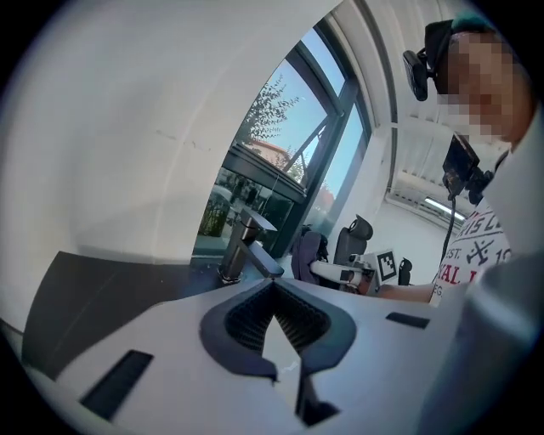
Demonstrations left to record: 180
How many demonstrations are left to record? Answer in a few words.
180 demonstrations

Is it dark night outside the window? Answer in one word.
No

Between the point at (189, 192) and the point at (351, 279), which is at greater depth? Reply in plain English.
When the point at (189, 192) and the point at (351, 279) are compared by camera distance, the farther is the point at (189, 192).

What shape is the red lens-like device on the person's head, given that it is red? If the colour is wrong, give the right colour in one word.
Black

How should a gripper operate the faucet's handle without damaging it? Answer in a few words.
Move it gently, without forcing

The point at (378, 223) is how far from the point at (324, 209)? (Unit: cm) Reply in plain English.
The distance from the point at (324, 209) to the point at (378, 223) is 339.2 cm.

